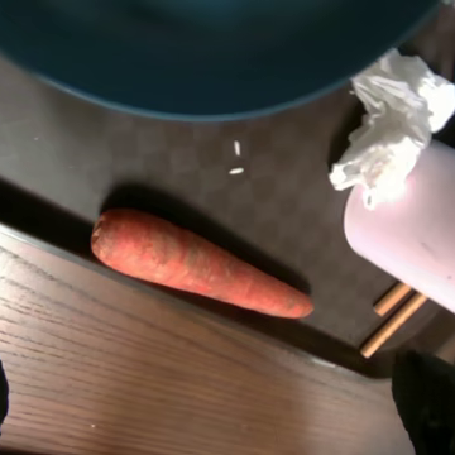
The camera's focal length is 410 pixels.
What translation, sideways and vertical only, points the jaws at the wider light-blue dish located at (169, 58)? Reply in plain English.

0.9 cm to the left and 6.3 cm up, then it's aligned.

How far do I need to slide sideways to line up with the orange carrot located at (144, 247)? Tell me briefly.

About 2.1 cm to the left.

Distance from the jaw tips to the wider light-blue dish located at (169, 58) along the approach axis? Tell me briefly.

8.4 cm or so.

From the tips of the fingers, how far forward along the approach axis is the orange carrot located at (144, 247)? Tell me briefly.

Something like 8.0 cm.

